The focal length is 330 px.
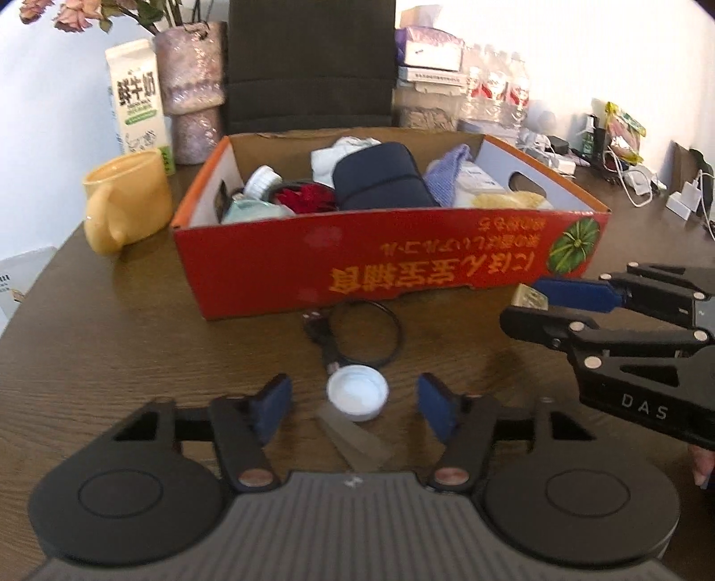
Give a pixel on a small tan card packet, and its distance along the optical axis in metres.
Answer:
[529,297], 0.181 metres

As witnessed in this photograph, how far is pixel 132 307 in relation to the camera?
0.218m

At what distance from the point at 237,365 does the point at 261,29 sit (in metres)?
0.478

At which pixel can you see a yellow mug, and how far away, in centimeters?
[127,204], 26.0 centimeters

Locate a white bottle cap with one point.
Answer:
(356, 397)

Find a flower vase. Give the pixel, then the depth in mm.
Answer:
(191, 90), 389 mm

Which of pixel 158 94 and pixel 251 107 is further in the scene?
pixel 251 107

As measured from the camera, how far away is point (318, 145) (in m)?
0.358

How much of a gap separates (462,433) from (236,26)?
55.3 centimetres

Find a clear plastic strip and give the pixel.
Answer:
(352, 439)

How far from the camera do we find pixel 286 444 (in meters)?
0.148

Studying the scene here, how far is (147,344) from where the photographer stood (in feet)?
0.627

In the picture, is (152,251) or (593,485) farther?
(152,251)

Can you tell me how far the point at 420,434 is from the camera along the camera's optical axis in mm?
154

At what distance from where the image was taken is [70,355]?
177 millimetres

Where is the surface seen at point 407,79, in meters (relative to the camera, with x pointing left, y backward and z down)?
(-0.078, -0.407, -0.320)

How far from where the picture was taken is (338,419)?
0.153 meters

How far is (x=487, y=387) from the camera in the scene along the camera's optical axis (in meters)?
0.176

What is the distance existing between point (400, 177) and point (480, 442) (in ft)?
0.699

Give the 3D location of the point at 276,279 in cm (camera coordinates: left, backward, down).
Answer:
(4.6, -19.5, -1.1)

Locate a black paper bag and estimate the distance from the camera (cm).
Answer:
[311,61], 40.9 cm

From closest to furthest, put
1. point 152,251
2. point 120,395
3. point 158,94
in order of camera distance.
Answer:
point 120,395
point 152,251
point 158,94

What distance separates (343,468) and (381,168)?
0.217m
